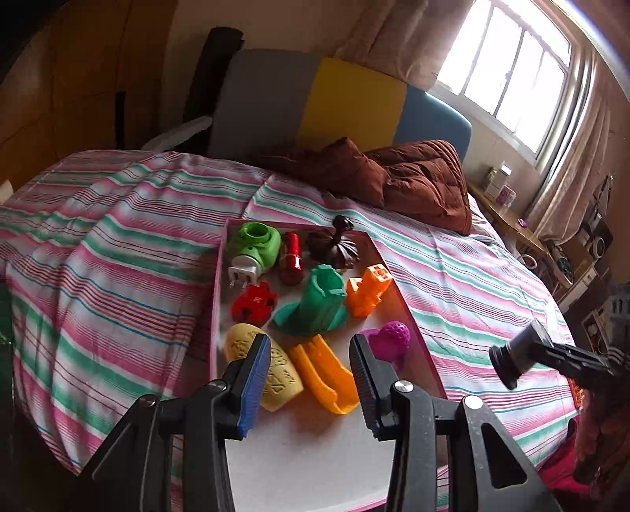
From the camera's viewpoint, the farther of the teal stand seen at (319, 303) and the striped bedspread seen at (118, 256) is the striped bedspread.
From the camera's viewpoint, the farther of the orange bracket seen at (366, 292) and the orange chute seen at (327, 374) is the orange bracket.
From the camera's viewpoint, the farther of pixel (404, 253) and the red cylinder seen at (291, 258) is pixel (404, 253).
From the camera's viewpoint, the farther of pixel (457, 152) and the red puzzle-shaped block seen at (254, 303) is pixel (457, 152).
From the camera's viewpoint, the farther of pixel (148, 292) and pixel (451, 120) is pixel (451, 120).
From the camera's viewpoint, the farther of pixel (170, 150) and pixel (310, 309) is pixel (170, 150).
